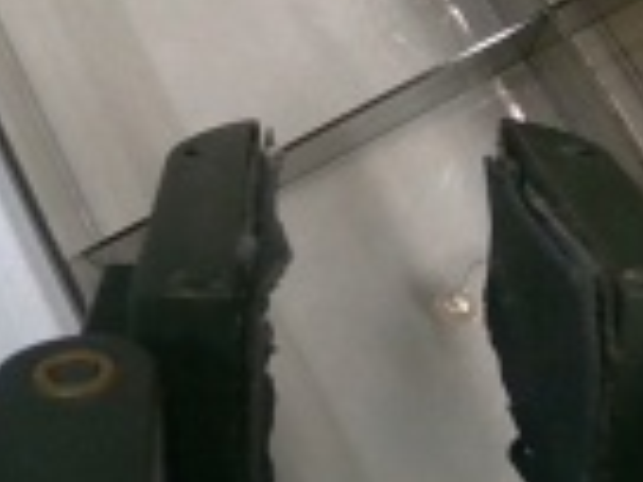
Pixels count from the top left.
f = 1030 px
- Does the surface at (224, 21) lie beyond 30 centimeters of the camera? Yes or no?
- no
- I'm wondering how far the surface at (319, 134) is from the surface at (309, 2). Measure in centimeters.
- 2 centimeters
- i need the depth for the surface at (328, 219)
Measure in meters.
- 0.14 meters
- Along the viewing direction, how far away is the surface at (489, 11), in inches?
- 6 inches
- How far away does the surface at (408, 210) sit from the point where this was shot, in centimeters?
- 14 centimeters
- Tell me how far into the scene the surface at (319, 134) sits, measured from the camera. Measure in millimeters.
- 136 millimeters
